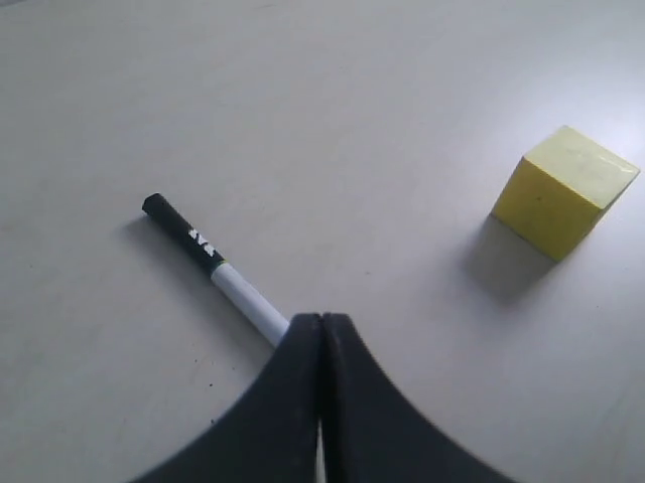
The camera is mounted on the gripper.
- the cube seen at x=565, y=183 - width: 5.9 cm
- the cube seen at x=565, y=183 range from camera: 30.8 cm
